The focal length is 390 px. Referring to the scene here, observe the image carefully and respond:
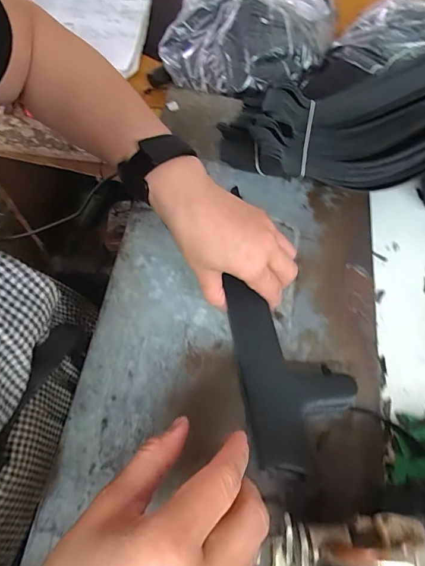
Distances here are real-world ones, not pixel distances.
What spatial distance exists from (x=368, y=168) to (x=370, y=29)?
0.272 metres

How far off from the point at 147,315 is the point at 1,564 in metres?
0.180

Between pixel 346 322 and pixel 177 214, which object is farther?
pixel 346 322

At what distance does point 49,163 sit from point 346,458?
0.550 metres

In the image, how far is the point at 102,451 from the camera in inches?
13.09

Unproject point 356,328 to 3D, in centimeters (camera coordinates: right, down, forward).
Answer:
(13.5, 4.0, 36.6)

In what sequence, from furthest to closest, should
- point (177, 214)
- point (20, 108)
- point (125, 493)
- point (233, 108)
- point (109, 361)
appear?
point (20, 108)
point (233, 108)
point (109, 361)
point (177, 214)
point (125, 493)

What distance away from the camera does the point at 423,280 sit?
1.265 ft

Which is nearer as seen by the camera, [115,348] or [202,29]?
[115,348]

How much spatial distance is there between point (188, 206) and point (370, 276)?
0.206 meters

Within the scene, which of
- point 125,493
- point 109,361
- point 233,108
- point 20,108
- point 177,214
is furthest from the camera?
point 20,108

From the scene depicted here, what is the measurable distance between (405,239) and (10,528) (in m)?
0.406

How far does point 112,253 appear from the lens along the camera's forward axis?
3.189 feet

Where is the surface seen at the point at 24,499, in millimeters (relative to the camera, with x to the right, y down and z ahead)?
(-126, 142, 307)

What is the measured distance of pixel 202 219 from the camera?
28.9 centimetres

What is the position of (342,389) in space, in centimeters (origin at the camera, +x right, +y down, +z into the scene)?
(10.4, 8.1, 32.3)

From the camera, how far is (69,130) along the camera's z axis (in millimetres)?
319

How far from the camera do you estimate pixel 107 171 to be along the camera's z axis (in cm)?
55.1

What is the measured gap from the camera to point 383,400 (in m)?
0.347

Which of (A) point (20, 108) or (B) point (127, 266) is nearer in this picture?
(B) point (127, 266)

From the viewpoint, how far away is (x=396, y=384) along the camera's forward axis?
1.154 feet

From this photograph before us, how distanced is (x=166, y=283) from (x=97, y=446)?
13.8cm

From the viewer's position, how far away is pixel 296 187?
41.4 centimetres
